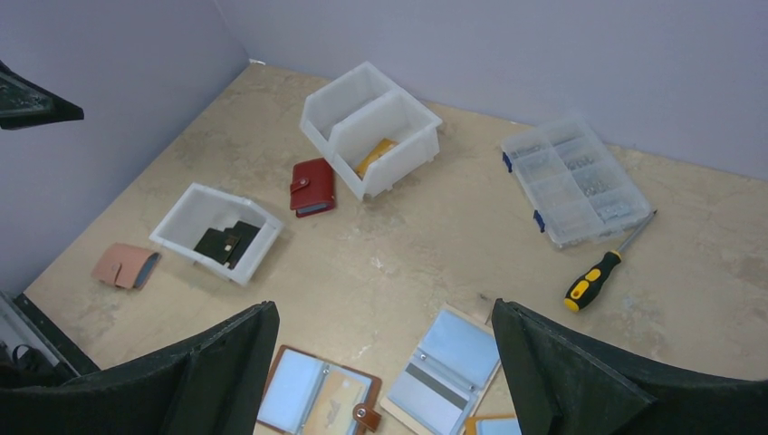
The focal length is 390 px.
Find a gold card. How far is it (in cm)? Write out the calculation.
Location: (345, 393)
Opposite edges: (316, 399), (352, 415)
Size in the image = √((352 - 316)² + (415 - 399)²) = 39 px
Physical size ≈ 5.2 cm
Depth = focal length × physical size / size in the image = 390 × 5.2 / 39 = 52.0 cm
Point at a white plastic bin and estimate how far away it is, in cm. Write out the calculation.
Location: (206, 208)
Opposite edges: (200, 262), (234, 196)
Size in the image = √((234 - 200)² + (262 - 196)²) = 74 px
Physical size ≈ 12.1 cm
Depth = focal length × physical size / size in the image = 390 × 12.1 / 74 = 63.8 cm
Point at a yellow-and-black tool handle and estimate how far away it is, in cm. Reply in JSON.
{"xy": [582, 294], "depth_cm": 49.3}
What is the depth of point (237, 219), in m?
0.719
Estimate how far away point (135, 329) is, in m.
0.649
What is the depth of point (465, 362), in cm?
50.0
